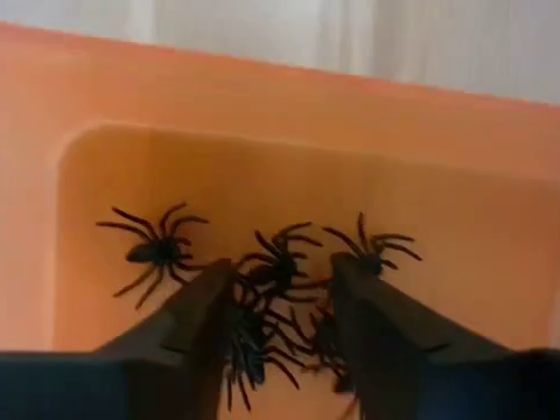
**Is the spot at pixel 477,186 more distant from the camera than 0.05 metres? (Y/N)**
Y.

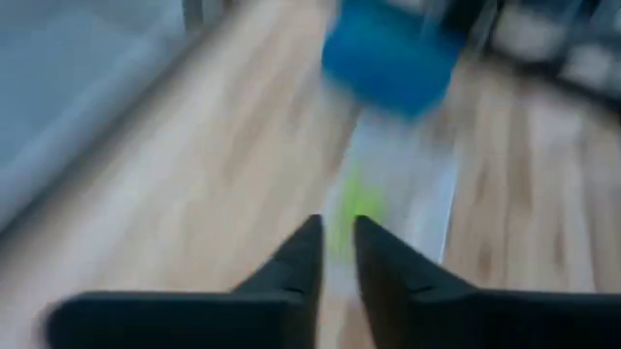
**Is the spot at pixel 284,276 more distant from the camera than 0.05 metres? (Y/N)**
Y.

